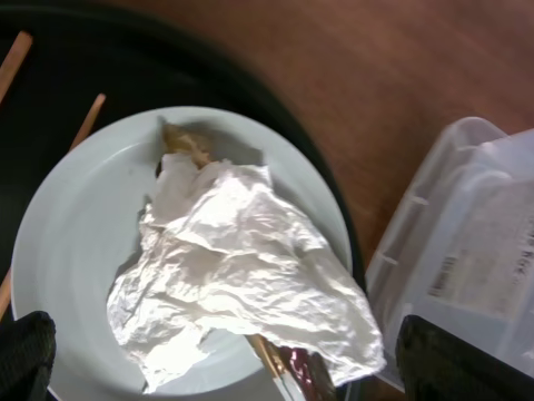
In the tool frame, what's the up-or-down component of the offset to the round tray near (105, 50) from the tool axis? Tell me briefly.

Should be 2.5 in up.

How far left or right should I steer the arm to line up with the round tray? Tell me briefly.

Should be 2.8 in left.

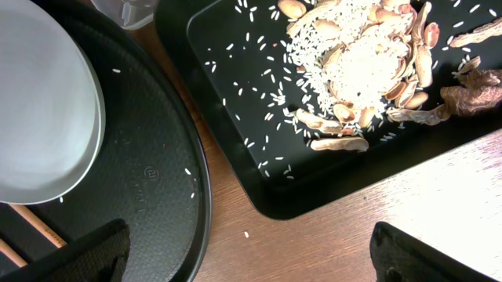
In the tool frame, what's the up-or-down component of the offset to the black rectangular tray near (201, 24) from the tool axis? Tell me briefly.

Should be 2.8 in up.

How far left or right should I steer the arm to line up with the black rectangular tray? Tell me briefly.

Should be 1.6 in left.

